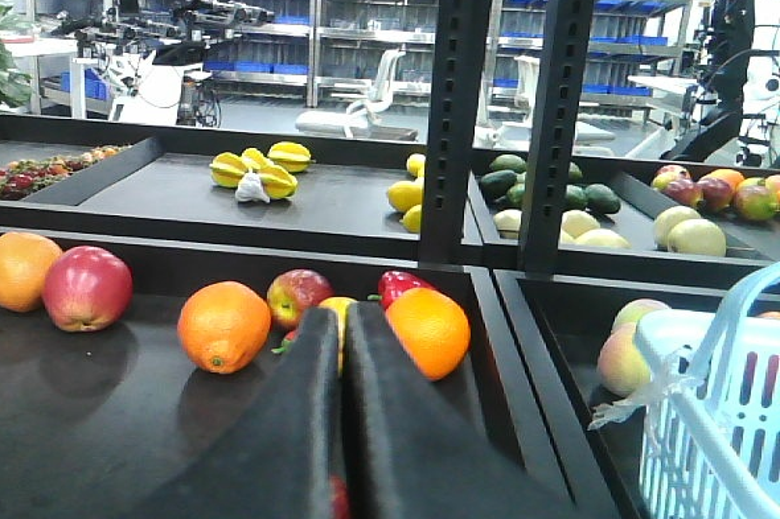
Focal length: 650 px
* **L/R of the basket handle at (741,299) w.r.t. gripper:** right
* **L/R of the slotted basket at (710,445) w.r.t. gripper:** right
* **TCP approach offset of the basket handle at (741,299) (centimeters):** 22.7
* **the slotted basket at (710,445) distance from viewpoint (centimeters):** 37.0
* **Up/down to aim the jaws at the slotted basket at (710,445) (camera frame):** down
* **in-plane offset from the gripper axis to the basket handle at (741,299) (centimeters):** right by 23.4, down by 12.9
